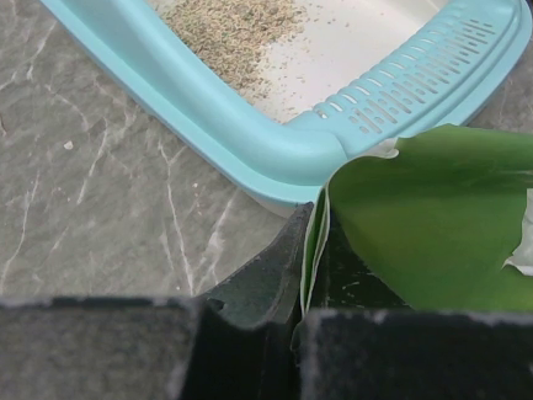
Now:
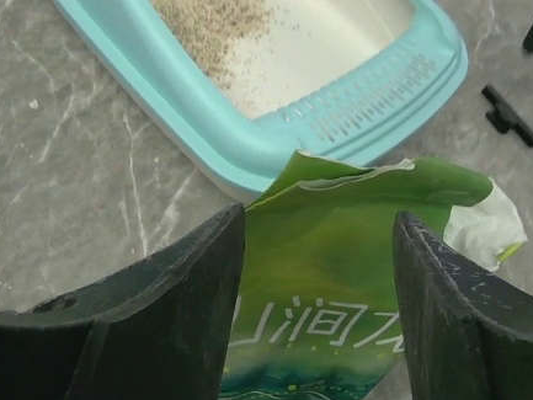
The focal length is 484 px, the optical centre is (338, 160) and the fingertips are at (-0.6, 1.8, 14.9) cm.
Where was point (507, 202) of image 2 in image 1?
out of view
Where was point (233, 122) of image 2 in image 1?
[264, 130]
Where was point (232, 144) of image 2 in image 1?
[262, 153]
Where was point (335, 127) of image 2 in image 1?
[380, 116]
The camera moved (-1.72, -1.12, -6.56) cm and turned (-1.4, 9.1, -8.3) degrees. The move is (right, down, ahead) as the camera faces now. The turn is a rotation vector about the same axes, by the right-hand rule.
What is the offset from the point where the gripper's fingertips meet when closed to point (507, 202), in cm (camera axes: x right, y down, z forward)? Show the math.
In image 1: out of view, so can't triangulate
Estimated depth ≈ 31.7 cm
Right of the camera = (x − centre x) × depth / focal length = (507 − 338) × 31.7 / 484 = 11.1 cm
Down from the camera = (y − centre y) × depth / focal length = (202 − 160) × 31.7 / 484 = 2.8 cm
From the fingertips = (right, down, depth) − fingertips = (11.1, 2.8, 31.7) − (-0.6, 1.8, 14.9) = (11.7, 1.0, 16.8) cm
Between the fingers? no
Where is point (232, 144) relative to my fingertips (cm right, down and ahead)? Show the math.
In image 1: (262, 153)
Lens distortion: small
With the camera's turn undone = (262, 153) rotated by (1.4, -9.1, 8.3) degrees = (183, 124)
Shift in x = 183 − 232 = -49 px
Pixels from centre = 183 − 338 = -155 px
Depth = (focal length × move right − pixels from centre × move ahead) / shift = (484 × (-1.72) − (-155) × (-6.56)) / (-49) = (-832.48 − 1016.8) / (-49) = -1849.28 / (-49) = 37.7 cm
Right of the camera = (x − centre x) × depth / focal length = (232 − 338) × 37.7 / 484 = -8.3 cm
Down from the camera = (y − centre y) × depth / focal length = (144 − 160) × 37.7 / 484 = -1.2 cm
From the fingertips = (right, down, depth) − fingertips = (-8.3, -1.2, 37.7) − (-0.6, 1.8, 14.9) = (-7.7, -3.0, 22.8) cm
Between the fingers? no
